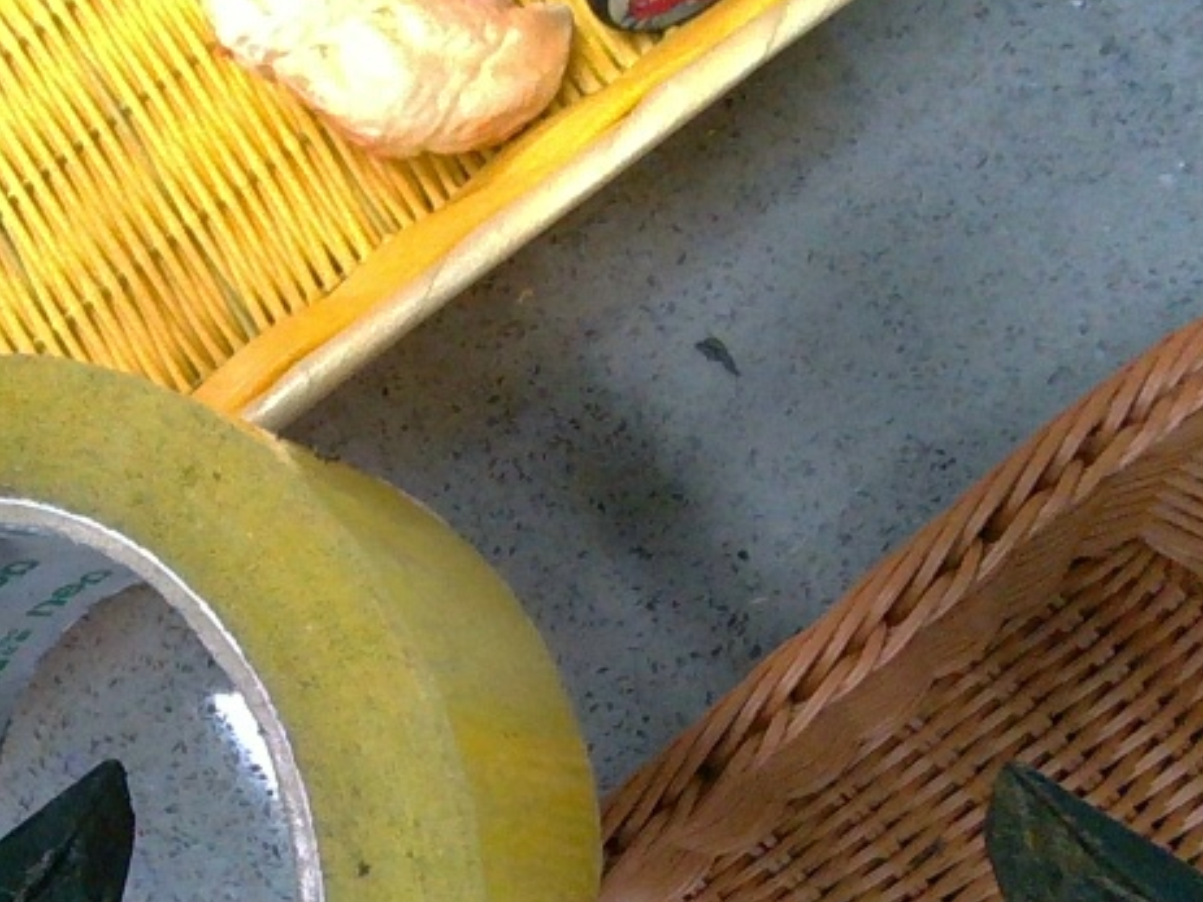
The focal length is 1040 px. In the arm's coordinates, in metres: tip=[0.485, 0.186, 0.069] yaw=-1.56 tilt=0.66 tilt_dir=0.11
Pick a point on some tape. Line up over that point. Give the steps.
Tape: at (393, 677)
Spot straight below the gripper: (537, 790)
Offset right in the picture ≈ -0.012 m
Offset up in the picture ≈ 0.010 m
Picture right, in the arm's axes = (cos(yaw), sin(yaw)) = (cos(-1.56), sin(-1.56)) = (0.011, -1.000)
Picture up, in the arm's axes = (-sin(yaw), cos(yaw)) = (1.000, 0.011)
Move = offset right * picture right + offset up * picture up = -0.012 * (0.011, -1.000) + 0.010 * (1.000, 0.011) = (0.010, 0.012) m
Target = tip + move = (0.485, 0.186) + (0.010, 0.012) = (0.495, 0.198) m
Distance to move = sqrt(0.010^2 + 0.012^2) = 0.016 m
Lined up to begin with (within 0.02 m)? 0.016 < 0.02, so yes
